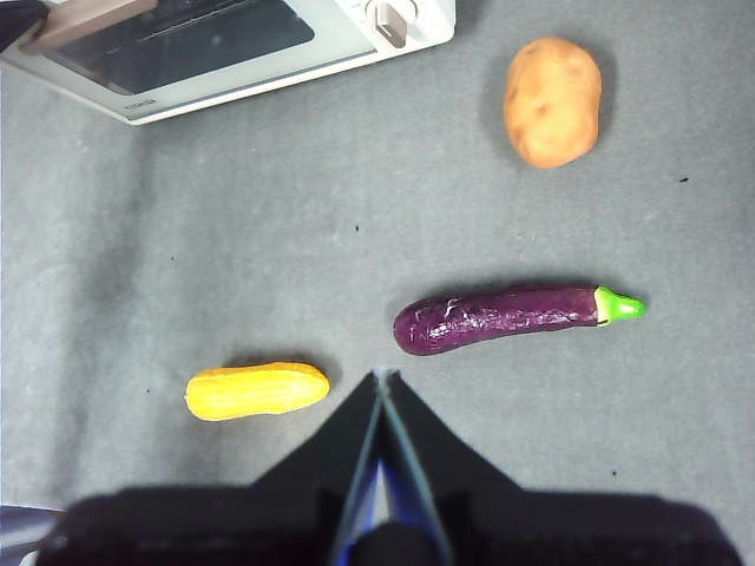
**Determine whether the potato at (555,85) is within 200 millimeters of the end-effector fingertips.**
no

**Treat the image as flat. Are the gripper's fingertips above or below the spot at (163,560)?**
above

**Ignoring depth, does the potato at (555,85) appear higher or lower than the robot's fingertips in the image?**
higher

